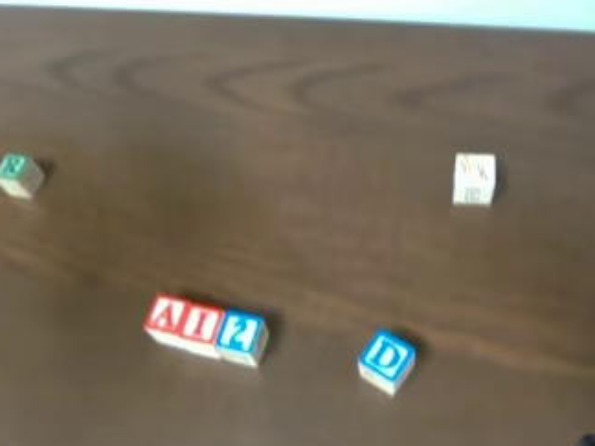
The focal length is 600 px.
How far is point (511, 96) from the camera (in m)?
0.54
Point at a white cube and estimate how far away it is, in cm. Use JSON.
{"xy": [476, 167], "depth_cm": 47.5}
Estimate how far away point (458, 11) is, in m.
0.59
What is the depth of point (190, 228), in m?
0.54
